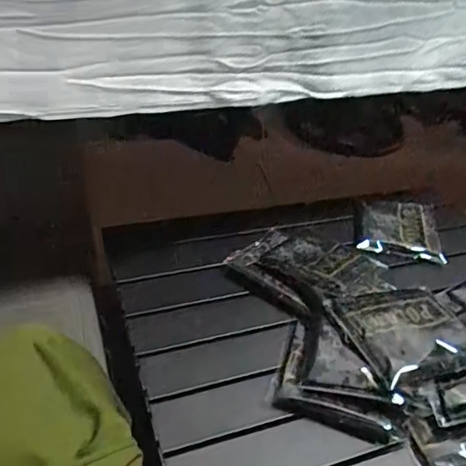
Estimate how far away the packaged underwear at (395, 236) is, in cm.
77.3
